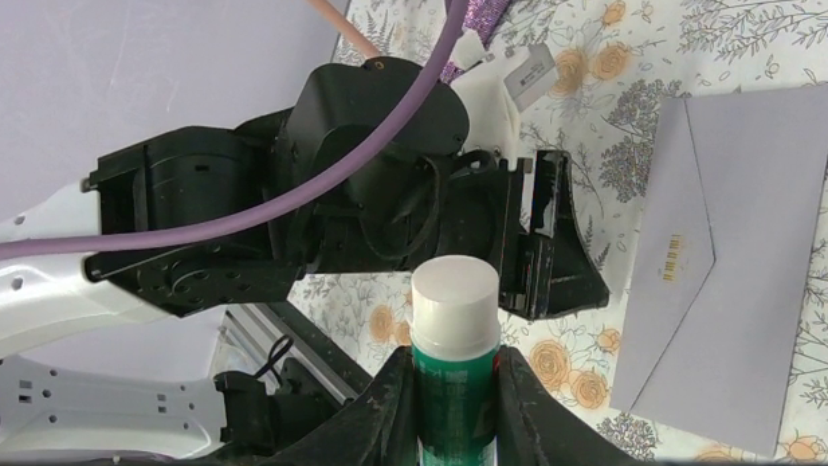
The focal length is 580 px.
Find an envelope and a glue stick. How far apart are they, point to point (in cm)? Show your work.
Envelope: pixel (729, 218), depth ≈ 36.8 cm
Glue stick: pixel (452, 280), depth ≈ 11.8 cm
Offset in the image plane ≈ 17.8 cm
Depth offset = 36.8 - 11.8 = 25.0 cm
Total distance = sqrt(offset in the image plane^2 + depth offset^2) = sqrt(17.8^2 + 25.0^2) = 30.7 cm
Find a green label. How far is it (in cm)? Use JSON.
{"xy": [456, 383], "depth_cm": 12.3}
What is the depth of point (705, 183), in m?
0.381
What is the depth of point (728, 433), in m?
0.355
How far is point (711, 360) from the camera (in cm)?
36.6
